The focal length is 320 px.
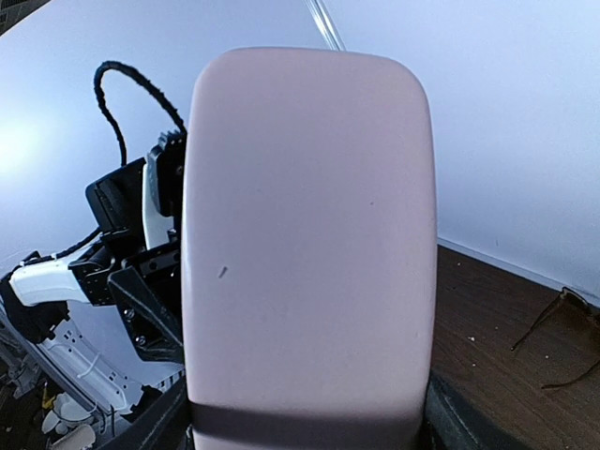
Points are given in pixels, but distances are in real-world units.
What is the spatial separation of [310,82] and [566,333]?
21.97 inches

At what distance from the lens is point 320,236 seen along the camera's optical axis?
0.08 meters

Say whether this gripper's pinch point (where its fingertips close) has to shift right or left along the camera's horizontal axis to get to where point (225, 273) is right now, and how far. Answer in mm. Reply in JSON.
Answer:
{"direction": "left", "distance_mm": 21}

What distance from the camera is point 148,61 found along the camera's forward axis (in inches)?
21.30

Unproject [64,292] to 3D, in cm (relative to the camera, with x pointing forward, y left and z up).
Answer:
(30.5, 29.3, -8.4)

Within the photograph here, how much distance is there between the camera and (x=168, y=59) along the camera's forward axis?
1.829 ft

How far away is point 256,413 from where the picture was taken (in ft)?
0.23

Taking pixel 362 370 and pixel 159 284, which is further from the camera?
pixel 159 284

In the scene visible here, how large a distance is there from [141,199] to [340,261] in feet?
0.78

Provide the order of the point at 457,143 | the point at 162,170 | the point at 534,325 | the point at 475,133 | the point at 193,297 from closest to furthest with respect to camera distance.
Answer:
1. the point at 193,297
2. the point at 162,170
3. the point at 534,325
4. the point at 475,133
5. the point at 457,143

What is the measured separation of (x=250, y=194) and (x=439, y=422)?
0.265ft

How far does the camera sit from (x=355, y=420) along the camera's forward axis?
73 mm

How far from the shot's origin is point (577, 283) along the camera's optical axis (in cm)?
42.8

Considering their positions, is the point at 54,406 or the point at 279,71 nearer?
the point at 279,71

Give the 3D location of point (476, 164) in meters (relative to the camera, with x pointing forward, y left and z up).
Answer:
(0.550, -0.334, 0.113)

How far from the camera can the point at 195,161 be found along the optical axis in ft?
0.25

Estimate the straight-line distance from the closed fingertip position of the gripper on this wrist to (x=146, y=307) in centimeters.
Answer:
11.4

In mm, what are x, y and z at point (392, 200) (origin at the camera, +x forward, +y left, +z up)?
(79, -22, 6)

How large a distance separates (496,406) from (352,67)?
0.48 m

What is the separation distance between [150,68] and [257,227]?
2.113 feet

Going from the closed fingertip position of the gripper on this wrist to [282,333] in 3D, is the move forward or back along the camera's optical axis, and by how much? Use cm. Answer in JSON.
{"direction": "back", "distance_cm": 1.8}

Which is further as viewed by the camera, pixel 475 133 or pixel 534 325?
pixel 475 133

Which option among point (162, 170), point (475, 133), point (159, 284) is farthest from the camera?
point (475, 133)

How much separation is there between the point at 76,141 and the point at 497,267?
2.980ft

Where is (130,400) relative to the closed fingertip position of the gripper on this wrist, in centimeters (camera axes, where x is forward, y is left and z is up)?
(34.7, 30.6, -25.7)

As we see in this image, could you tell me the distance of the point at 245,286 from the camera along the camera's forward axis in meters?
0.07

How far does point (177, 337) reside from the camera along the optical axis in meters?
0.15
